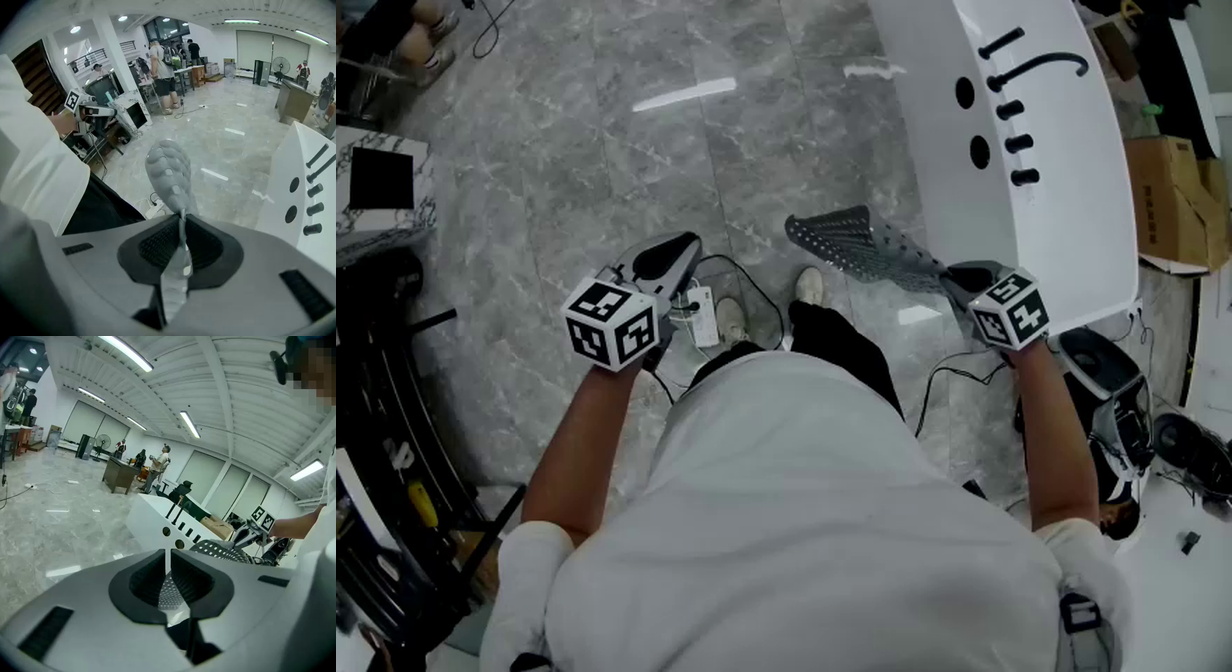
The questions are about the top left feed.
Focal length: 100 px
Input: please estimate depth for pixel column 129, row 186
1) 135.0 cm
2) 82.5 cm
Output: 1
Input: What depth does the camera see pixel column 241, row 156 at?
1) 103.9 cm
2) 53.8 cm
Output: 1
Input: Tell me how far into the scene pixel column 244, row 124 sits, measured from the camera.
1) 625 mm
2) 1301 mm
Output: 2
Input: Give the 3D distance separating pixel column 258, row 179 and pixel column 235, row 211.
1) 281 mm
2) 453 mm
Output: 2
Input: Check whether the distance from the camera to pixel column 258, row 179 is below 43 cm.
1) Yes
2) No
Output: 2
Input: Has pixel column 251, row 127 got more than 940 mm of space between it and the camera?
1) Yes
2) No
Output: 1
